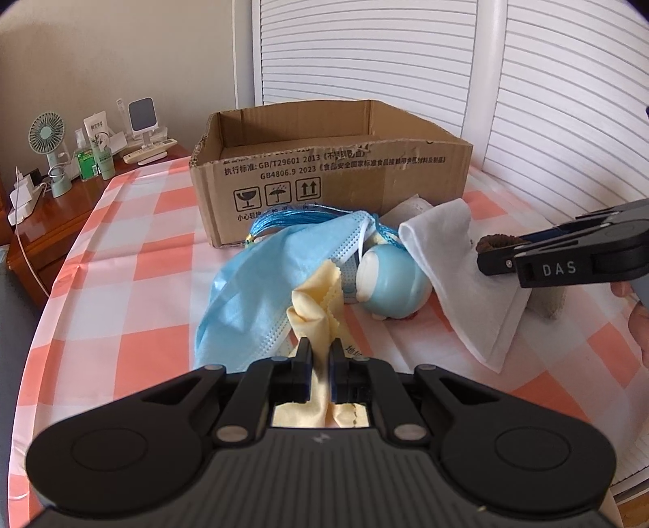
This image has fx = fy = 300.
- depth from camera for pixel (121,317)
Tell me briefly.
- The camera sees pixel (121,317) at a depth of 19.0 cm.
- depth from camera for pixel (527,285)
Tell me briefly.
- The camera sees pixel (527,285) at a depth of 13.9 cm.
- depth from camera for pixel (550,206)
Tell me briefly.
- The camera sees pixel (550,206) at a depth of 36.4 cm.
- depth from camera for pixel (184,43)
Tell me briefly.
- The camera sees pixel (184,43) at a depth of 65.4 cm.
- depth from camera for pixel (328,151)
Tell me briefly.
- The camera sees pixel (328,151) at a depth of 21.6 cm.
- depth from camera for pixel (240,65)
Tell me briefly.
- The camera sees pixel (240,65) at a depth of 80.3 cm.
